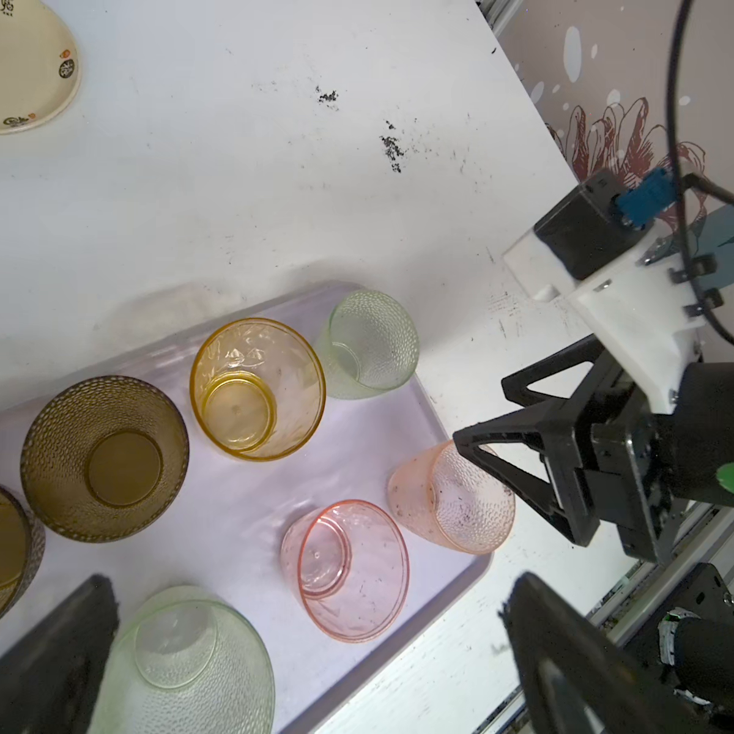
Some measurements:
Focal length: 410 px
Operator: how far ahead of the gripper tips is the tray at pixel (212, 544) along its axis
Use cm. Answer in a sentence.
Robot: The gripper's remaining advance to be level with the tray at pixel (212, 544) is 14.8 centimeters.
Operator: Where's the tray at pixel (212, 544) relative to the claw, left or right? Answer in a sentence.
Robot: To reach the tray at pixel (212, 544), the hand has to go left.
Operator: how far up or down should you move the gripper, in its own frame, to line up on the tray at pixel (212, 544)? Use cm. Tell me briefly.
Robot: Move 16.0 centimeters down.
